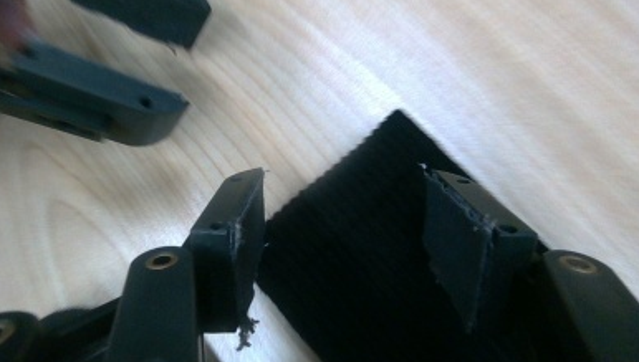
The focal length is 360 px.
The distance separating the surface at (x=113, y=151) and the black sock at (x=348, y=273) is roughly 10.1 cm.
The range from the camera to the black sock at (x=348, y=273) is 9.6 cm.
The depth of the surface at (x=255, y=245) is 8.8 cm.
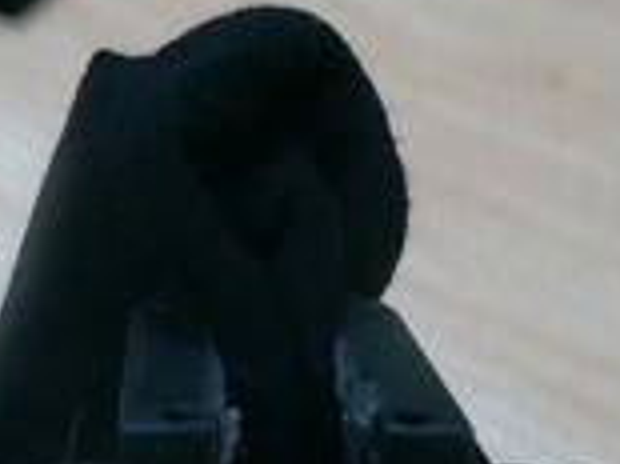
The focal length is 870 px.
The distance separating the surface at (x=302, y=190) and the black sock at (x=234, y=222) is roughly 0.8 cm.
The range from the camera to the black sock at (x=234, y=222) is 9.0 cm.
The depth of the surface at (x=210, y=394) is 7.8 cm.
